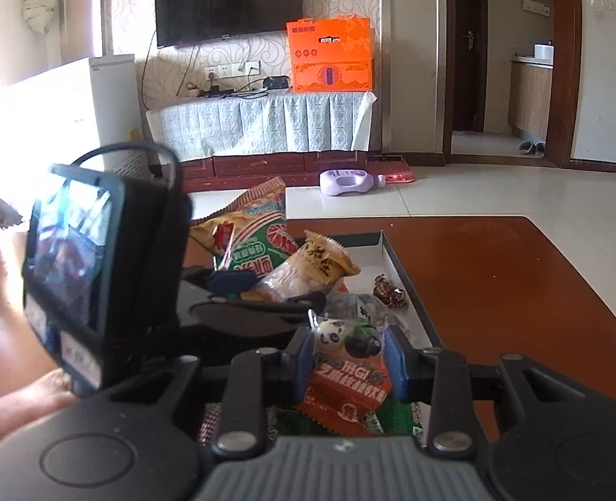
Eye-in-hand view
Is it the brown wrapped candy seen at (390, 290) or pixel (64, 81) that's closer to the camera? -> The brown wrapped candy seen at (390, 290)
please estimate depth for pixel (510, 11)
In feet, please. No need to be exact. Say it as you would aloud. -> Nine feet
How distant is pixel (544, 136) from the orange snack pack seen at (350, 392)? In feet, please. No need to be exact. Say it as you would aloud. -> Eleven feet
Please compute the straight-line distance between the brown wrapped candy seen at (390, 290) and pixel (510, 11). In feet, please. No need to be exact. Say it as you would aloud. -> Thirteen feet
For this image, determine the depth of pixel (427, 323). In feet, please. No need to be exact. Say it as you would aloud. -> One foot
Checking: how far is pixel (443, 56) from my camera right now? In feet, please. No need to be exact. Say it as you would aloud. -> Six feet
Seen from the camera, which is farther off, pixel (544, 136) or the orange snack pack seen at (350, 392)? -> Pixel (544, 136)
